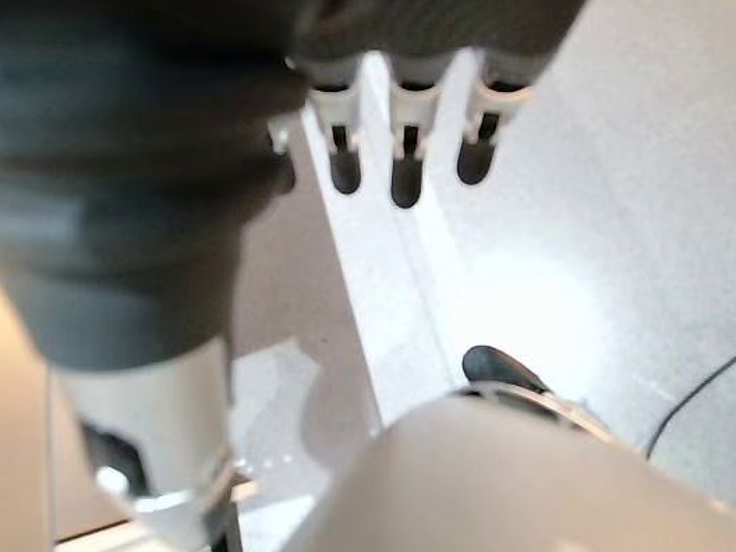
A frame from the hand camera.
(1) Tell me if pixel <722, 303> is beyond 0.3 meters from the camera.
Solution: yes
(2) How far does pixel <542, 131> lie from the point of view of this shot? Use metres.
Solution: 0.636 meters
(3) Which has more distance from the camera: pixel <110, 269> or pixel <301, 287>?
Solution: pixel <301, 287>
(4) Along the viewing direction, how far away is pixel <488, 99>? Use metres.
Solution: 0.138 meters
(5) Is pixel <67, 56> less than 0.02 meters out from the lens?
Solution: no
